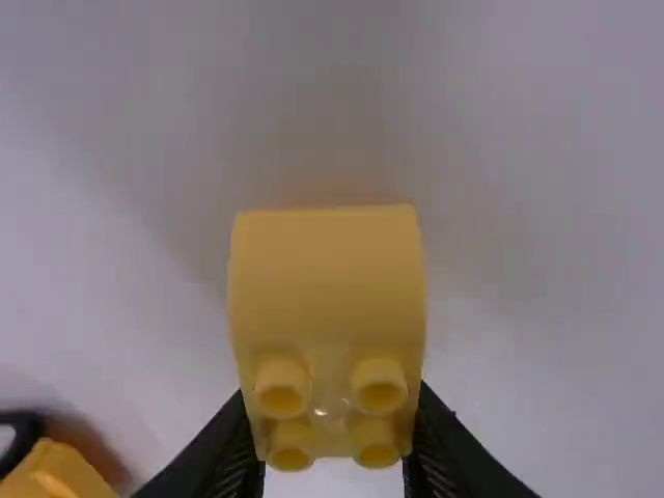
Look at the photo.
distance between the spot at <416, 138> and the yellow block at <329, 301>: 3.7 cm.
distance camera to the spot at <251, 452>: 7.7 cm.
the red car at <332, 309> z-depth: No red car visible.
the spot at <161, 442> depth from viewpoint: 13.7 cm.
